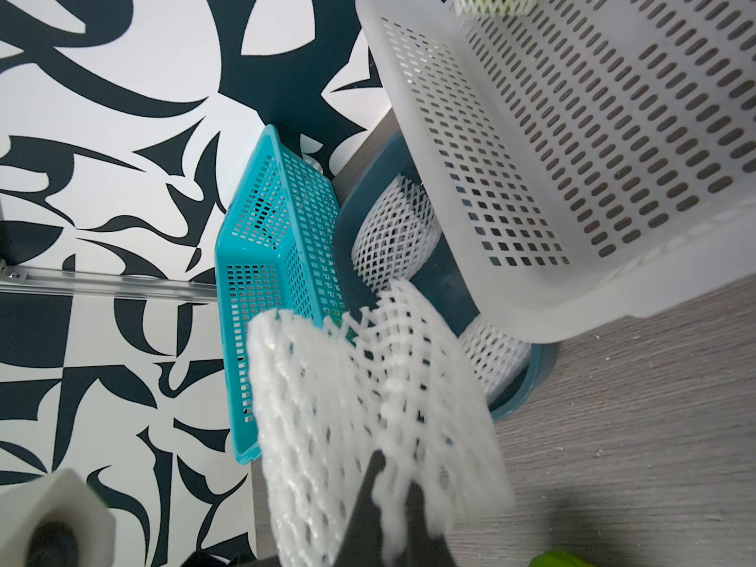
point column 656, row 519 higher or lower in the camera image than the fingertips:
lower
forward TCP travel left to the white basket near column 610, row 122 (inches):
7.3
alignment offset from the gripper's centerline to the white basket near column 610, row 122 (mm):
right by 145, up by 77
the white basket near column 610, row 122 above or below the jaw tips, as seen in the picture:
above
